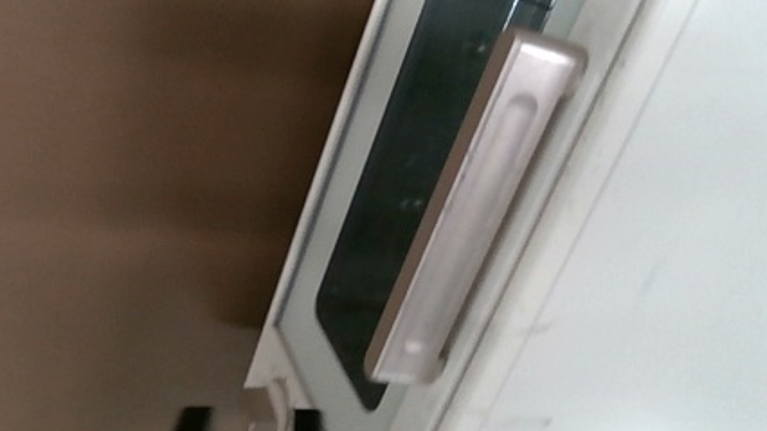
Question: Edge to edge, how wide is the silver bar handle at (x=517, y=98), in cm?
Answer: 2.5 cm

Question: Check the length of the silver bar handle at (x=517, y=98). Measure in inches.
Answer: 5.2 in

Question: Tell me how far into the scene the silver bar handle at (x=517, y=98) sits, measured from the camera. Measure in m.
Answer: 0.214 m

